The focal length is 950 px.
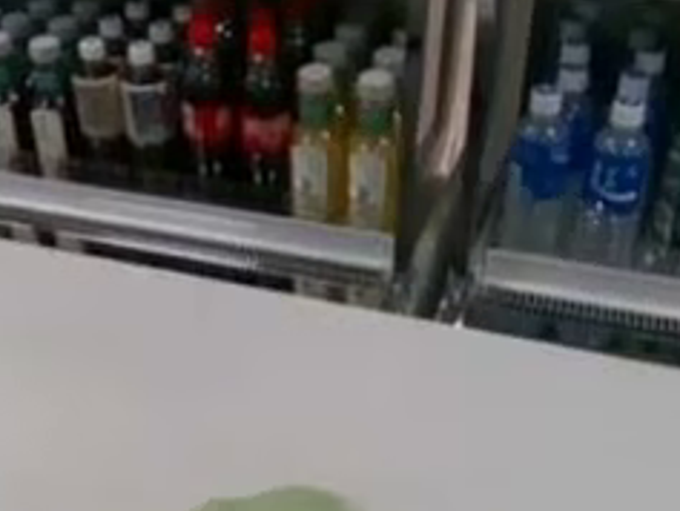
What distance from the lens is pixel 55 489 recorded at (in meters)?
0.277

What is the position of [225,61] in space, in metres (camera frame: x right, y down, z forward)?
(-0.136, -0.222, 1.129)

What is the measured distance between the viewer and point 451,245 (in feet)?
3.568

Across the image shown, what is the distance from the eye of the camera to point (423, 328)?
342 millimetres

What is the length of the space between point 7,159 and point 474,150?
2.061ft

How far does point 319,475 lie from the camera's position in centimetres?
28.3

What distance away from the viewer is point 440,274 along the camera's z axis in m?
1.086

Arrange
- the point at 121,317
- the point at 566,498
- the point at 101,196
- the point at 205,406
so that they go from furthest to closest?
1. the point at 101,196
2. the point at 121,317
3. the point at 205,406
4. the point at 566,498

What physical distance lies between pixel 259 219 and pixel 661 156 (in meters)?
0.451

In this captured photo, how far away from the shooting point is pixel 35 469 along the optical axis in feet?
0.931

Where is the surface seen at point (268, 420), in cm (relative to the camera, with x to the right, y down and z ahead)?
(-2.3, 5.3, 30.3)

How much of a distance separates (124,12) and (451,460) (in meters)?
1.113

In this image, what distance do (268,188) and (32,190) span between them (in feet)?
1.015

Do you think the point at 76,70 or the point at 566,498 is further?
the point at 76,70

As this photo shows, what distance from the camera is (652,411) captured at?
0.308m

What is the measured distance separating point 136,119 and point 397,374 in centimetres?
92.0

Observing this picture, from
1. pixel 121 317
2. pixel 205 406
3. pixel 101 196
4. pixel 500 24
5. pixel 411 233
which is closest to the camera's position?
pixel 205 406

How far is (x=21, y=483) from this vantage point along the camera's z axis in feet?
0.915

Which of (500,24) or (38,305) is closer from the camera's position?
(38,305)

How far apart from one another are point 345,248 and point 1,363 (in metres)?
0.808

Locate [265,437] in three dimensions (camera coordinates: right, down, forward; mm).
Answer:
(-24, 58, 296)

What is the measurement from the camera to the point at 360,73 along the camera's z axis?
1140mm

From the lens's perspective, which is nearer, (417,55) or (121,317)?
(121,317)
